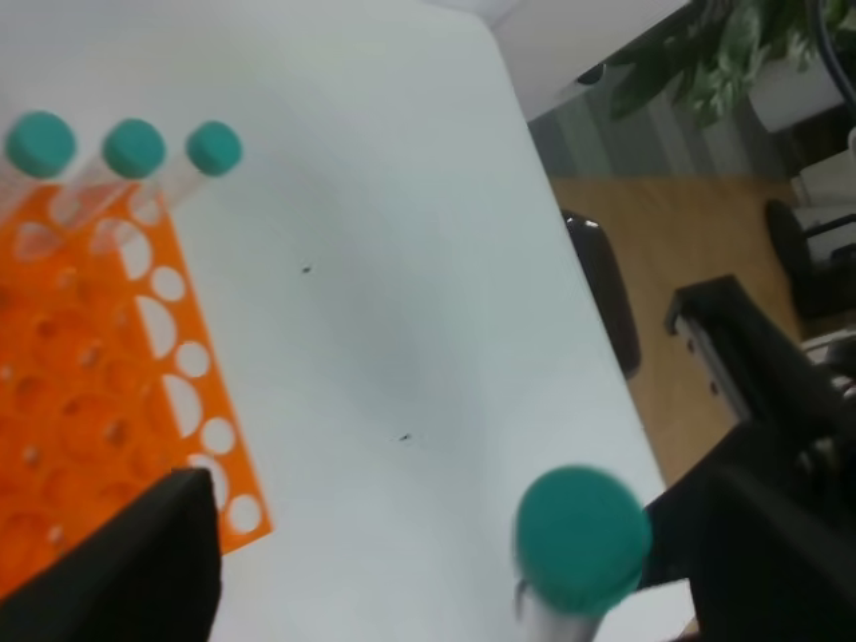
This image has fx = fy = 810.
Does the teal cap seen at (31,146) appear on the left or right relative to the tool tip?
left
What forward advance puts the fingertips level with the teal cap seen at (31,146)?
around 0.14 meters
